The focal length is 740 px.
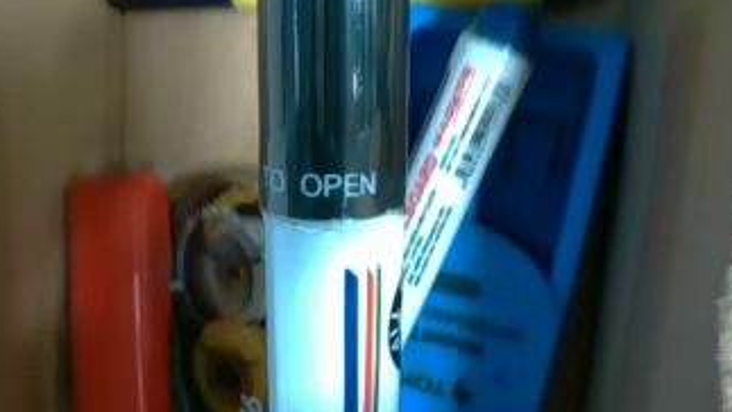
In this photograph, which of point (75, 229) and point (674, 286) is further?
point (75, 229)

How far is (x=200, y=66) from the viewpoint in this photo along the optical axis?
0.656ft

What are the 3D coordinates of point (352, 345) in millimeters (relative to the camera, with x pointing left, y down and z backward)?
(2, 15, -77)

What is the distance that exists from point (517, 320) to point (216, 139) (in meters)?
0.095

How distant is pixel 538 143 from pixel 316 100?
0.310 feet

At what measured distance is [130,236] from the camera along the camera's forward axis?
170mm

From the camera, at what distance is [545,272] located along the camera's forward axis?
0.157 meters

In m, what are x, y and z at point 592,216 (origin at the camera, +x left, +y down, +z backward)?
(-0.047, 0.002, -0.158)

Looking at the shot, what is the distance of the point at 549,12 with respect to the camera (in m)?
0.171

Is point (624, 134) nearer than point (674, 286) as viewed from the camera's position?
No

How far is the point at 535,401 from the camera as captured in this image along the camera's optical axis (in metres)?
0.157

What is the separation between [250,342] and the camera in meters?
0.171

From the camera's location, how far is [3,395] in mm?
161

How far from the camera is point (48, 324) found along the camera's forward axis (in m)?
0.174

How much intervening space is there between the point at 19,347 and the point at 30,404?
0.052 feet

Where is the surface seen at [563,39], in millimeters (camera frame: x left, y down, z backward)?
(-41, -35, -159)

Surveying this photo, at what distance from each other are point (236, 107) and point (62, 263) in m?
0.061

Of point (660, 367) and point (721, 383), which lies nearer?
point (721, 383)

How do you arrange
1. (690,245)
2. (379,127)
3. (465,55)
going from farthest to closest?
(465,55) > (690,245) > (379,127)

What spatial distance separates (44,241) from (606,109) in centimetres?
13.0

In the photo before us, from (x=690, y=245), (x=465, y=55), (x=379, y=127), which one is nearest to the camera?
(x=379, y=127)

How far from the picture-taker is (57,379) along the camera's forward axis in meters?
0.180

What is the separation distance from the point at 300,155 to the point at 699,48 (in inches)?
2.49
